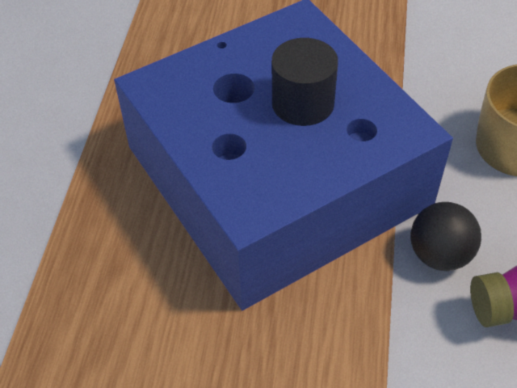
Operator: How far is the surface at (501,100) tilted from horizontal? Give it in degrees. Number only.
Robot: 86
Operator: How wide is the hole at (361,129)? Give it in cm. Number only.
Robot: 2
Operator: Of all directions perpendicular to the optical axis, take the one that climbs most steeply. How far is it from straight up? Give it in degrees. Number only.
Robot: 53
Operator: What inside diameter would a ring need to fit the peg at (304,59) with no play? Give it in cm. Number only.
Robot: 4
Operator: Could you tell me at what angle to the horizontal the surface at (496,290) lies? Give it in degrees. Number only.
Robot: 9
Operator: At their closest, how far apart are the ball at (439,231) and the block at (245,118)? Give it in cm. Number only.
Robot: 1
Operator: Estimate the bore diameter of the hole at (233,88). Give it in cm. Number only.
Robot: 3
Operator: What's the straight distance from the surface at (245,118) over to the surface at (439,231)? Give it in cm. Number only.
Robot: 14
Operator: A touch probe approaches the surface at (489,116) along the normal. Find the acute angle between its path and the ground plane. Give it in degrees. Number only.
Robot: 1
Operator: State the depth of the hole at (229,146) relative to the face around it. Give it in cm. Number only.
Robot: 2
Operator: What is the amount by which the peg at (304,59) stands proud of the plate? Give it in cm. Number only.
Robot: 4
